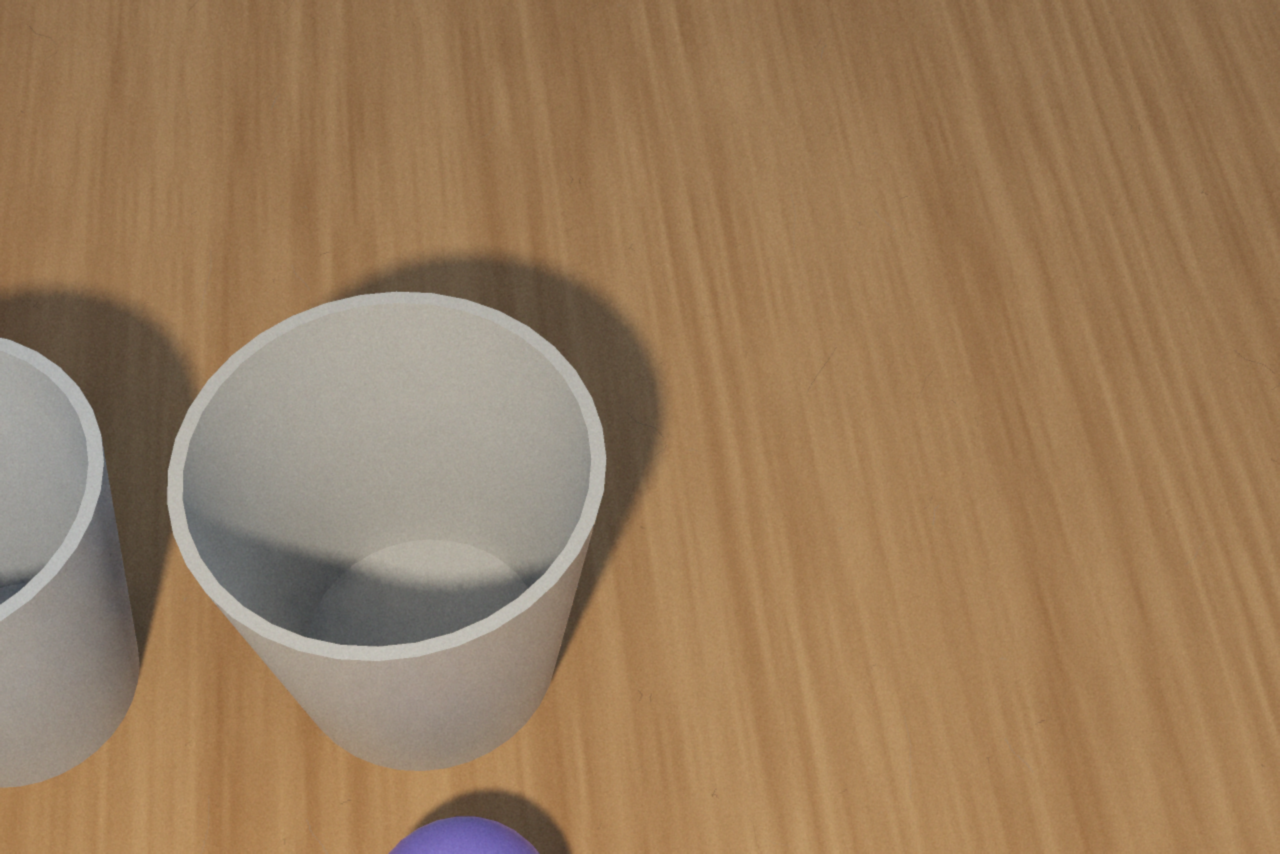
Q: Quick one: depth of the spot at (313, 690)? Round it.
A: Approx. 15 inches
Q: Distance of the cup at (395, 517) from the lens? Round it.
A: Approx. 18 inches
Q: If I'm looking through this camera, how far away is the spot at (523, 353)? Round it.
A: Approx. 16 inches
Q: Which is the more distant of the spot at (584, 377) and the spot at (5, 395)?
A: The spot at (584, 377)
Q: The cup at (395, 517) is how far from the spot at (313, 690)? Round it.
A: Approx. 3 inches
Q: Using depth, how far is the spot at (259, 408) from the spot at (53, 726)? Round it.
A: Approx. 3 inches
